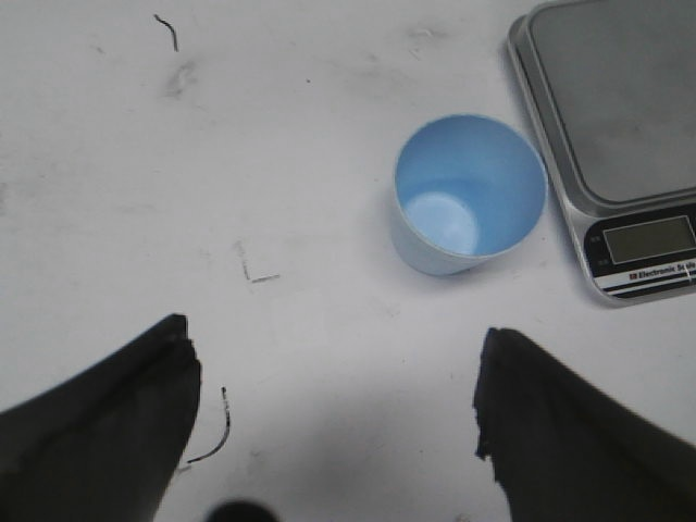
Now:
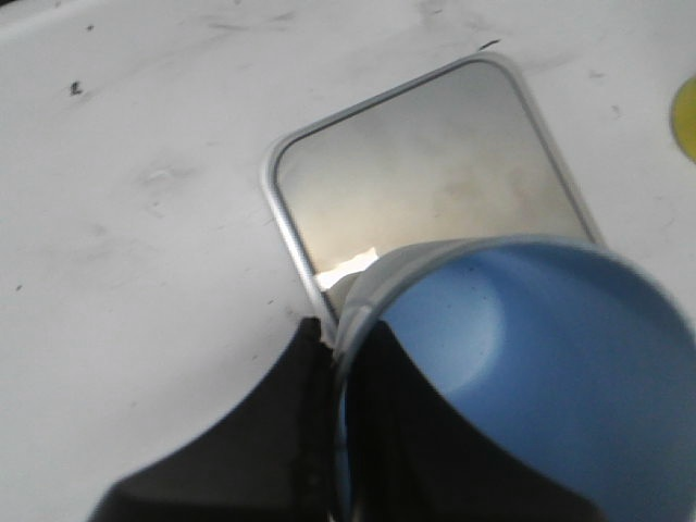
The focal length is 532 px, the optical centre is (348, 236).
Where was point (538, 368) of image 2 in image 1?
out of view
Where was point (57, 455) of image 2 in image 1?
[309, 201]
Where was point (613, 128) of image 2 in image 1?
out of view
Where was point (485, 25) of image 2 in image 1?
out of view
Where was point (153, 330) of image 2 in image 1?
[396, 133]
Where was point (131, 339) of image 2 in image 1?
[378, 136]
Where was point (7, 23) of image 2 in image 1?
out of view
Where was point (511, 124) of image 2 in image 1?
out of view
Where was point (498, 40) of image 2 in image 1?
out of view
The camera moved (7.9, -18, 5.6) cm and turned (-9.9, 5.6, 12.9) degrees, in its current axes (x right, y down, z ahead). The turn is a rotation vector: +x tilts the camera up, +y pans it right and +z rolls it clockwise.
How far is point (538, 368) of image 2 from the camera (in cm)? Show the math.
Match in image 1: out of view, so can't triangulate
Depth by eye ~ 17.6 cm
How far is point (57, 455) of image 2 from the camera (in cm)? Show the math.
Match in image 1: (309, 201)
Lens distortion: small
With the camera's turn undone = (309, 201) rotated by (9.9, -5.6, -12.9) degrees = (237, 122)
Shift in y = 122 - 455 = -333 px
Pixels from centre = 122 - 236 = -114 px
Depth = (focal length * move down - pixels from centre * move ahead) / shift = (532 * (-18) - (-114) * 5.6) / (-333) = (-9576 - (-638.4)) / (-333) = -8937.6 / (-333) = 26.8 cm
